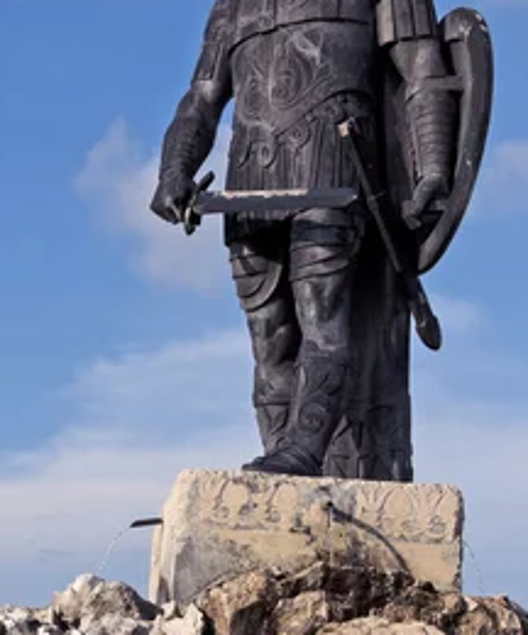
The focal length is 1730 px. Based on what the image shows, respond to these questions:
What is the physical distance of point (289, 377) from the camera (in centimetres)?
851

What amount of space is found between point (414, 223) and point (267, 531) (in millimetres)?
1813

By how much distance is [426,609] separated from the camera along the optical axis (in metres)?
7.00

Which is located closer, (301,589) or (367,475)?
(301,589)

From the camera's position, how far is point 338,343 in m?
8.13

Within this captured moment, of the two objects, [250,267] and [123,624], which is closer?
[123,624]

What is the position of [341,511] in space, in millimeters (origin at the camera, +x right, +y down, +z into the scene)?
(328, 827, 7343)

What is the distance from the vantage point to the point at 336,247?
817 cm

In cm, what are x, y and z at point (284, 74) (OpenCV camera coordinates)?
(10, -117, 848)

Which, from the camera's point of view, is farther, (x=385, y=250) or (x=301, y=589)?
(x=385, y=250)

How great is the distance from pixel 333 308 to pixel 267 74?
1.24 metres

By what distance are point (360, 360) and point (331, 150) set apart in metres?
1.01

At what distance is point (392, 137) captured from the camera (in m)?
8.57

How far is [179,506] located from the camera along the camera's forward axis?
728 cm

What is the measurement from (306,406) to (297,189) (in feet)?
3.41

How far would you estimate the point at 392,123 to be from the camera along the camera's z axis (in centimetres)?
857

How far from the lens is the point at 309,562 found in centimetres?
722

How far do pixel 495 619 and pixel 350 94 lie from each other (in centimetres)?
267

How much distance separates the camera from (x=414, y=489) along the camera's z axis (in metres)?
7.45

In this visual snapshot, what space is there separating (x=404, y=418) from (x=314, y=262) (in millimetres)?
909

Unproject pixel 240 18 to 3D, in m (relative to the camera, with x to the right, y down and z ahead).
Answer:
(-0.12, -1.48, 8.75)
